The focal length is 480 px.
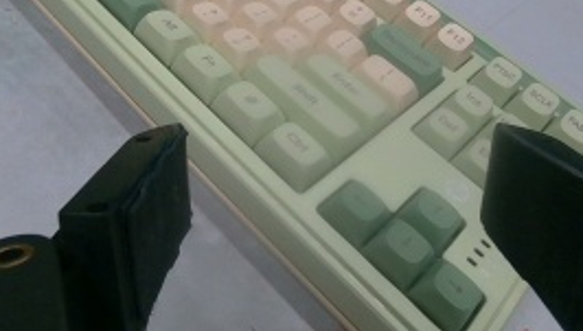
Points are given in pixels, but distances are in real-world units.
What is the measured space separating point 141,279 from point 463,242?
0.391 feet

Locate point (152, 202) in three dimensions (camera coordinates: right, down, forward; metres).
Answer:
(-0.023, 0.006, 0.080)

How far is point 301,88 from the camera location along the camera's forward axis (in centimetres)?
17.8

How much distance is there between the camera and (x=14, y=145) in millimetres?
167

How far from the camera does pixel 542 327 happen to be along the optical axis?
0.585ft

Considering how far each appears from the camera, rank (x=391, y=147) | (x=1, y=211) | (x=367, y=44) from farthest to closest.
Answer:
(x=367, y=44) → (x=391, y=147) → (x=1, y=211)

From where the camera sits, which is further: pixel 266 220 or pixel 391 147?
pixel 391 147

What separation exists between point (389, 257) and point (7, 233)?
0.12m

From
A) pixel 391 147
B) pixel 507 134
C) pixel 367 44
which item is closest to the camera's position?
pixel 507 134

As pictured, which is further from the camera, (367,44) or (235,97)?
(367,44)

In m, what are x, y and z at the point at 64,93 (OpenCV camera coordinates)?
(-0.089, -0.028, 0.186)

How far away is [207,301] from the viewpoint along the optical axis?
0.499ft

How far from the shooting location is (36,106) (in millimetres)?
179

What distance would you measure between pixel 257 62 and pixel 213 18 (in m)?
0.03

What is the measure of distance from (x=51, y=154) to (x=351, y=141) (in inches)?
4.18

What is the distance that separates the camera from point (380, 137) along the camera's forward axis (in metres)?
0.18

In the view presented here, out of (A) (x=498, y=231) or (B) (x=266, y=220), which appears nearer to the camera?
(A) (x=498, y=231)

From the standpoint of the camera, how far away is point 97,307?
0.07 meters

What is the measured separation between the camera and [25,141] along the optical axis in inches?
6.65

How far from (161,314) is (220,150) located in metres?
0.06

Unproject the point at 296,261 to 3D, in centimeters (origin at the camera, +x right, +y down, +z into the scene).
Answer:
(0.2, 3.1, 15.7)

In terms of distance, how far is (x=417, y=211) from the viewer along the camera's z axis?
158 mm

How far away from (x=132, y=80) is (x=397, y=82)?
0.10 meters
